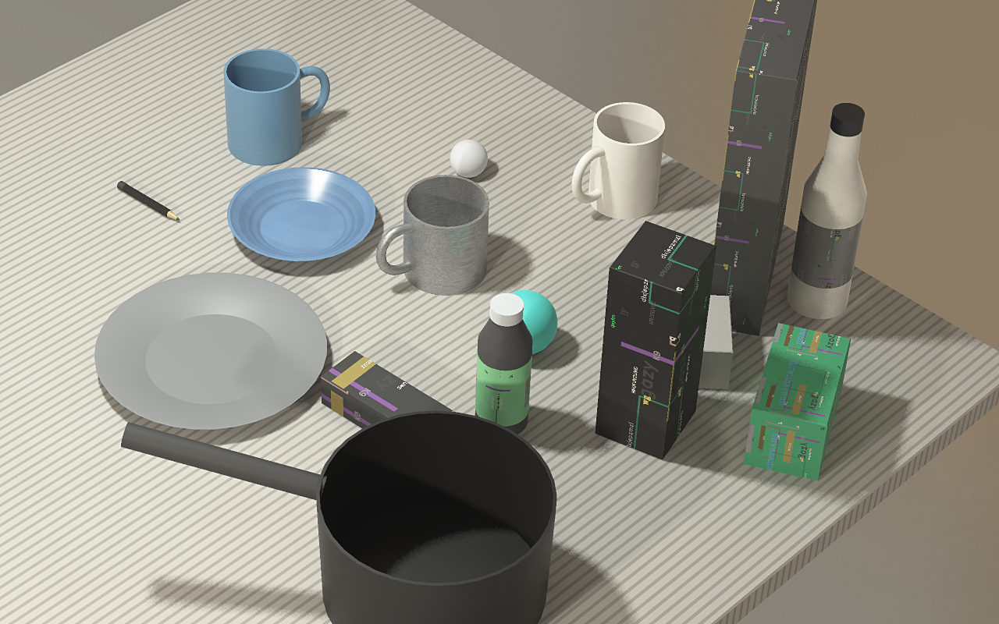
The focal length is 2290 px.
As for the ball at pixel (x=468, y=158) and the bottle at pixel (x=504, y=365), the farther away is the ball.
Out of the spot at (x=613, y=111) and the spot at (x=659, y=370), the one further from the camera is the spot at (x=613, y=111).
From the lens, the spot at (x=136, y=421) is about 2.12 m away.
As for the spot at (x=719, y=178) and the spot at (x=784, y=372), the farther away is the spot at (x=719, y=178).
